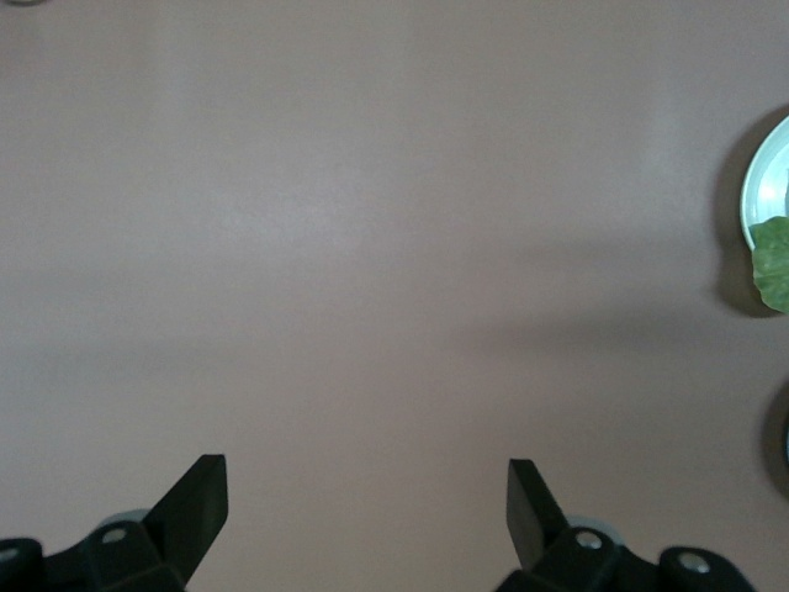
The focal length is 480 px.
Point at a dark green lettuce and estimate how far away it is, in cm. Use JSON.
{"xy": [771, 234], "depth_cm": 46.5}
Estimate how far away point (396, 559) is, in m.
0.576
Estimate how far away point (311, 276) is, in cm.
53.3
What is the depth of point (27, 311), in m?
0.570
